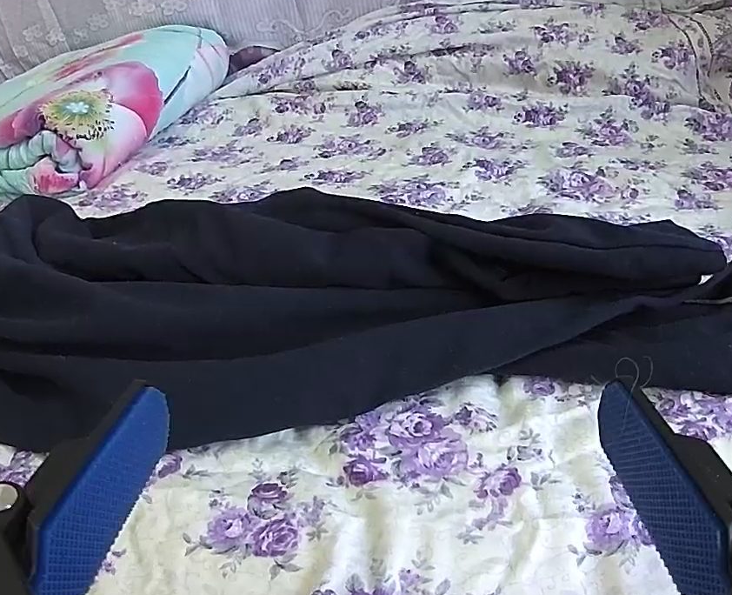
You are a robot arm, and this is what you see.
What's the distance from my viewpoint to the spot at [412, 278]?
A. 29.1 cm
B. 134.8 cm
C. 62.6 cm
A
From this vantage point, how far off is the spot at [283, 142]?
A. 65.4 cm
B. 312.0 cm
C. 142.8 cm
A
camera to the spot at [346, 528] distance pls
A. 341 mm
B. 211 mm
B
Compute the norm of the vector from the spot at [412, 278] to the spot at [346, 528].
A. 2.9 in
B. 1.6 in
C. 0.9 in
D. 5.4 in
D
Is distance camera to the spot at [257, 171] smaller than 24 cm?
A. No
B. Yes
A
